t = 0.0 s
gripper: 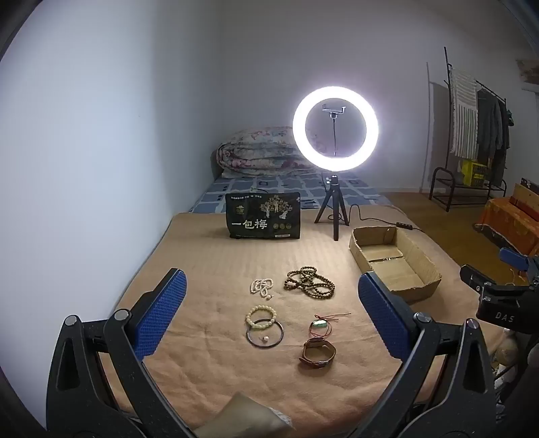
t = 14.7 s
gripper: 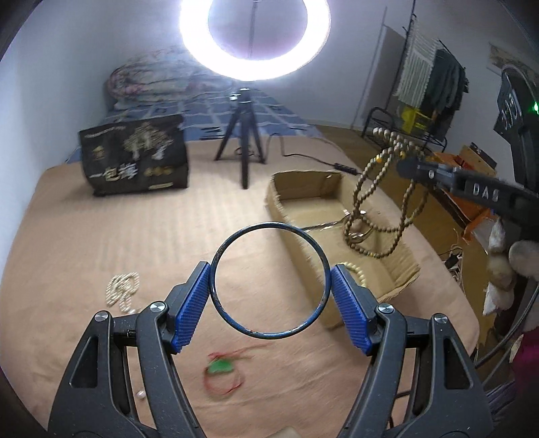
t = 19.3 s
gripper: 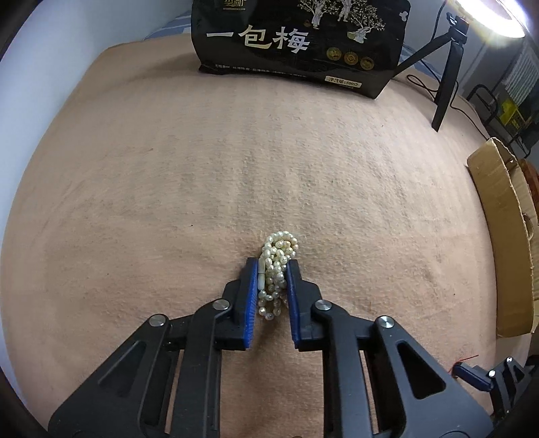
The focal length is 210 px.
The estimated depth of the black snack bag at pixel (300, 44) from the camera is 6.6 inches.
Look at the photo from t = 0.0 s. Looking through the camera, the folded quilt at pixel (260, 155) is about 53.0 inches away.
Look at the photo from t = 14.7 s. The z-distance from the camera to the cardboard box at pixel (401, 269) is 11.2 inches.
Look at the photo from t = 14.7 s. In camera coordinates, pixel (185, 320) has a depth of 2.9 inches.
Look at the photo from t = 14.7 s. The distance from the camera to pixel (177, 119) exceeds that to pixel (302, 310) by 2.6 inches.
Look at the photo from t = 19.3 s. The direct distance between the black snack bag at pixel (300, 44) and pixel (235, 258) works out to 8.6 inches.
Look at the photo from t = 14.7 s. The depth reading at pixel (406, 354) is 8.0 inches.
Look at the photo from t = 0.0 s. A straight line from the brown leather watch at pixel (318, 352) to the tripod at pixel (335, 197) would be 18.6 inches long.
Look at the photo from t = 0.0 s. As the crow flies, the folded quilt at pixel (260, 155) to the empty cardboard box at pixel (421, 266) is 45.6 inches.
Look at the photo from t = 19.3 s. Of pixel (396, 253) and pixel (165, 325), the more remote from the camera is pixel (396, 253).
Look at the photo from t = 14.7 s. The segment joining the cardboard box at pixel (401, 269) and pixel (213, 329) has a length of 11.6 inches.
